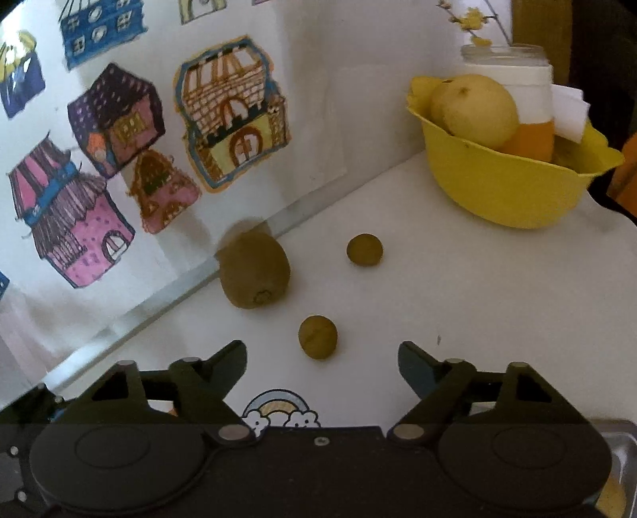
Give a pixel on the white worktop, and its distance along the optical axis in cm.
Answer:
(478, 303), 20.3 cm

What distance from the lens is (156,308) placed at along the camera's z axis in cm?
24.1

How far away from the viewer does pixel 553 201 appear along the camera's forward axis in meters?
0.180

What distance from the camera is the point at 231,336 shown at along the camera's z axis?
0.730 feet

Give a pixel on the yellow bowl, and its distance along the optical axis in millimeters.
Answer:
[506, 191], 192 millimeters

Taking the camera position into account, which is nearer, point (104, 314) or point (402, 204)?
point (104, 314)

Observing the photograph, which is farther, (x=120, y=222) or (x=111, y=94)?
(x=120, y=222)

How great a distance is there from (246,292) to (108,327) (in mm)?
142

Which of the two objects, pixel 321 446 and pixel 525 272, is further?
pixel 525 272

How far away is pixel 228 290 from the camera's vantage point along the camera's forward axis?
0.220m

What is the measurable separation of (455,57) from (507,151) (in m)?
0.201

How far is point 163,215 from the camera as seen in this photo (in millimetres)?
191

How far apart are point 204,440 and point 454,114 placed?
21.1 cm

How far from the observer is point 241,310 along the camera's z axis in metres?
0.236

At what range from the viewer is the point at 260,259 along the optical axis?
21.1 cm

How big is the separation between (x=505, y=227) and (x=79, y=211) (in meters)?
0.353

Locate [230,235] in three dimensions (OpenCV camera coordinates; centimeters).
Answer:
(-7.6, -3.4, 23.8)

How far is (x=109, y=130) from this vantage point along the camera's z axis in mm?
135

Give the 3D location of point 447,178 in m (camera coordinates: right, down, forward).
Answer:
(0.113, -0.087, 0.241)
